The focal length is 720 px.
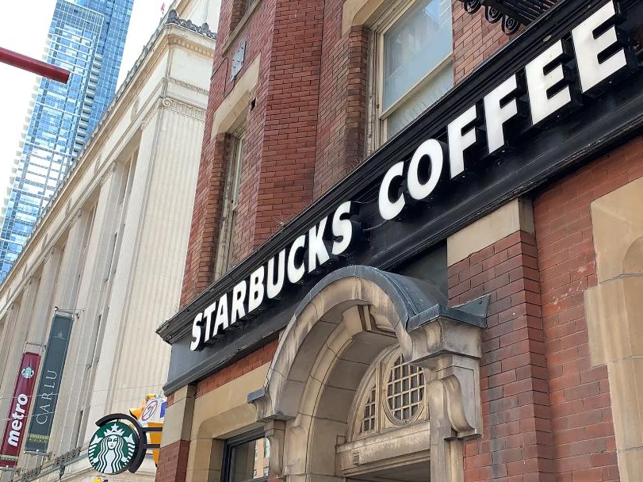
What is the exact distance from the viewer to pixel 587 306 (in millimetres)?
4527

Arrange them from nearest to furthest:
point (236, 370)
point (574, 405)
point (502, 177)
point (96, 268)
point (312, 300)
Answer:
point (574, 405) → point (502, 177) → point (312, 300) → point (236, 370) → point (96, 268)

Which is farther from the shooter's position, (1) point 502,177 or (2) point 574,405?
(1) point 502,177

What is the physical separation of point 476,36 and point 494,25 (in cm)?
27

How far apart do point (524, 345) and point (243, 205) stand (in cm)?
629

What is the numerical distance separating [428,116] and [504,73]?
920 millimetres

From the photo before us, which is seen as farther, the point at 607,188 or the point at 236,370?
the point at 236,370

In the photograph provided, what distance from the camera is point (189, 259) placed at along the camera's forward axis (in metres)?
12.2

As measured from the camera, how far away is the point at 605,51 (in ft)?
14.8

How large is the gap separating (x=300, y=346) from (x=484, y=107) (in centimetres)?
285

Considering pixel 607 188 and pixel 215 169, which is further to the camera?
pixel 215 169

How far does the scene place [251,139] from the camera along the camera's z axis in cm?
1065

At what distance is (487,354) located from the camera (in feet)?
16.6

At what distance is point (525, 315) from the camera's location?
15.8 ft

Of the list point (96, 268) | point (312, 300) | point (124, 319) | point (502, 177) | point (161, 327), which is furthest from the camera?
point (96, 268)

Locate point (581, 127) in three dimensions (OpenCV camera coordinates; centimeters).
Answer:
(174, -76, 474)

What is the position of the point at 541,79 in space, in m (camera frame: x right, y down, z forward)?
(1.54, -1.13, 4.97)

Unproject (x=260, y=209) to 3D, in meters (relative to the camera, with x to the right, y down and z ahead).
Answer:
(-0.81, -0.42, 9.67)

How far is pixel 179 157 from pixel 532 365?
22408 millimetres

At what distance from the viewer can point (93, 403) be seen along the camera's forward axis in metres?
22.7

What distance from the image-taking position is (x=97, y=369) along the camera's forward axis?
77.2 feet

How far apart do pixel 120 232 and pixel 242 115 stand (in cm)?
1675

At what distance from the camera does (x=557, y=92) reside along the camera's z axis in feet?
15.8
